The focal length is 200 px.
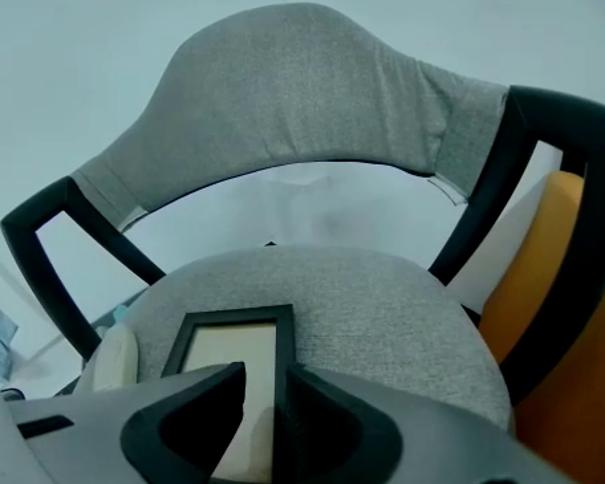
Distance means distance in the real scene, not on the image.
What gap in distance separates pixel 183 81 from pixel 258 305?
13.77 inches

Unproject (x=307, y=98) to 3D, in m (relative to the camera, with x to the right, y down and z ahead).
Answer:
(0.013, -0.208, 0.268)

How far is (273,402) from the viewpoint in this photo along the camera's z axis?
0.368ft

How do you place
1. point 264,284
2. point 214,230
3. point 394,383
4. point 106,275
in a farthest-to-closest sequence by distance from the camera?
point 214,230, point 106,275, point 264,284, point 394,383

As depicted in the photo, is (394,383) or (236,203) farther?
(236,203)

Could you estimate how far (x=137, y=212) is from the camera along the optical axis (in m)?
0.245

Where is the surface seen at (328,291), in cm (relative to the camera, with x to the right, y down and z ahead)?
(2.8, 5.1, 20.8)

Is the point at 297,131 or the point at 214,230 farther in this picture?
the point at 214,230

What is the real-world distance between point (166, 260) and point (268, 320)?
57.2cm

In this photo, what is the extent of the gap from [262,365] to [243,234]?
2.235ft

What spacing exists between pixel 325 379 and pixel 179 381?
6.5 cm

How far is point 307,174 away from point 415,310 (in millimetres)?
555

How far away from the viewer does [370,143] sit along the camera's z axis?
0.263 meters

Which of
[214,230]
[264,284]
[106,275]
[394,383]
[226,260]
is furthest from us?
[214,230]

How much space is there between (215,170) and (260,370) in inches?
11.71

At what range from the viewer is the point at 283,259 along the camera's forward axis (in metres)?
0.267

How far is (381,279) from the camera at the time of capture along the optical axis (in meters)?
0.217

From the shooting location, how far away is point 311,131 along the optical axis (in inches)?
11.41

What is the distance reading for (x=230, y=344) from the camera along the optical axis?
0.154 m

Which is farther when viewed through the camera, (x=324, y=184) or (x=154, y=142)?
(x=324, y=184)

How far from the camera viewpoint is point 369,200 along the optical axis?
0.619 meters

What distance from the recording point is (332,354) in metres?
0.148

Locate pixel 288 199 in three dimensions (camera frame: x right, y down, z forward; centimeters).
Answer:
(-4.6, -14.6, 69.2)
